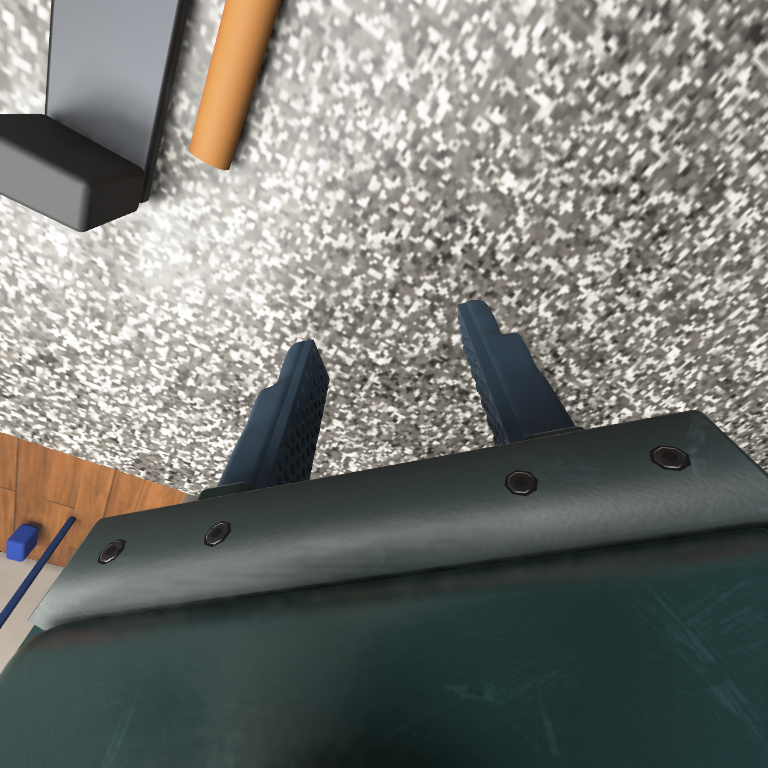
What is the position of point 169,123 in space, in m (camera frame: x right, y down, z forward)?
(-0.133, -0.162, 0.240)

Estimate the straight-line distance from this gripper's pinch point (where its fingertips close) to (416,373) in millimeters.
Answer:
198

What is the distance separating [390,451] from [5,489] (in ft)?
7.672

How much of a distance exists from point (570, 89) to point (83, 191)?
10.93 inches

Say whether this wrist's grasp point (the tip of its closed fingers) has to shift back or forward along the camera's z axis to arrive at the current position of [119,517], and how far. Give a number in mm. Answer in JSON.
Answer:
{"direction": "back", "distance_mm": 77}

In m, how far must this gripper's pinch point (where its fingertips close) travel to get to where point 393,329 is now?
0.173

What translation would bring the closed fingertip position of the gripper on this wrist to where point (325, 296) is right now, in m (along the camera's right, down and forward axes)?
(-0.048, -0.053, 0.154)

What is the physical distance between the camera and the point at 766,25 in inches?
8.40

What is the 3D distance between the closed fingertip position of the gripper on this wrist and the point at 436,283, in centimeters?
16.4

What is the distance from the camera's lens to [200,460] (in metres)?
0.413

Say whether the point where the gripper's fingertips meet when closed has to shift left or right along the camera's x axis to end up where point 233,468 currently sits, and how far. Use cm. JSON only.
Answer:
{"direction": "left", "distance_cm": 4.0}

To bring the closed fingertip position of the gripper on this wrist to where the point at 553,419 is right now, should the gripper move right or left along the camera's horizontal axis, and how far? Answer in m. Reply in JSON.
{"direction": "right", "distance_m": 0.034}

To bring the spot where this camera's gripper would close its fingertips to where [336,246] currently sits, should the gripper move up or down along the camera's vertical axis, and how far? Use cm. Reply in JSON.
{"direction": "up", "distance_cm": 8.5}

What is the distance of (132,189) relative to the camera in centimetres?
23.7

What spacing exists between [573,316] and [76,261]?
388 millimetres

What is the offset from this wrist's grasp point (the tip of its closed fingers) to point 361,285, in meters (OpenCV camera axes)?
(-0.020, -0.061, 0.148)

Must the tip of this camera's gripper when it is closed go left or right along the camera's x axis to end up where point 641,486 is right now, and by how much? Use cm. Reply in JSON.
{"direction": "right", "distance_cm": 3.3}

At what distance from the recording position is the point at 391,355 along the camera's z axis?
33.7cm

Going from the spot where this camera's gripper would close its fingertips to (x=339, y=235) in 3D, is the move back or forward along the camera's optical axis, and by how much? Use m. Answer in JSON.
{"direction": "forward", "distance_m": 0.127}

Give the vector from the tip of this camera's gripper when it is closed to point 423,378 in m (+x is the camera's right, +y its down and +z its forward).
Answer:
(0.034, 0.011, 0.199)
